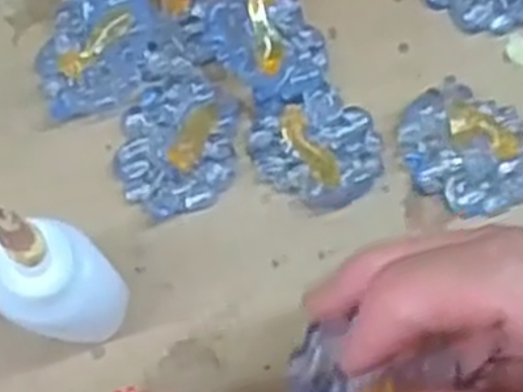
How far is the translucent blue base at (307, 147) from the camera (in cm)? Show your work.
Endpoints: (247, 147), (381, 147)
Physical span ≈ 3.5 cm
Apparent span = 381 − 247 = 134 px
Focal length ≈ 1030 px
Distance = focal length × physical span ÷ apparent span = 1030 × 3.5 ÷ 134 = 26.9 cm
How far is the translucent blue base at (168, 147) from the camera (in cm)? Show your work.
Endpoints: (169, 77), (169, 218)
Physical span ≈ 3.7 cm
Apparent span = 218 − 77 = 141 px
Distance = focal length × physical span ÷ apparent span = 1030 × 3.7 ÷ 141 = 27.0 cm
